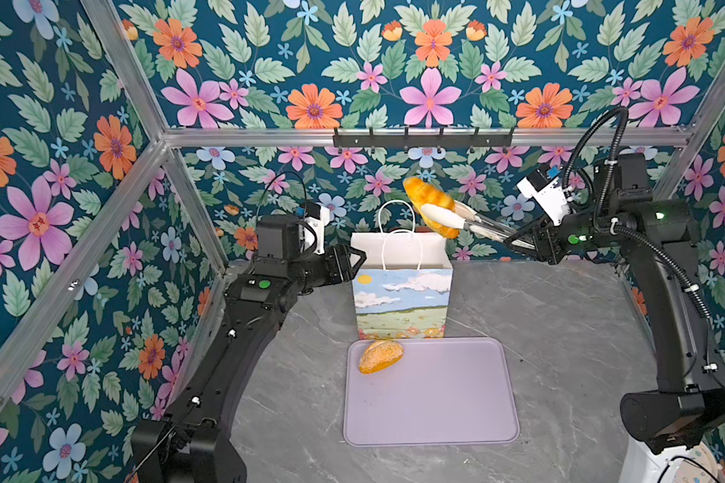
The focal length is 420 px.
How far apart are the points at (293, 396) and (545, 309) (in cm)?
68.5
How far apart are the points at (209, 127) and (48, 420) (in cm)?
65.8
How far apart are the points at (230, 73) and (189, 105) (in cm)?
13.2
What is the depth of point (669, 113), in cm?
92.0
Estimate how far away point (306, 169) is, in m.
1.03
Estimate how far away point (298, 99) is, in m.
0.90
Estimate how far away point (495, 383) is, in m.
1.02
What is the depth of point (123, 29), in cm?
79.4
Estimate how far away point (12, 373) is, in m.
0.58
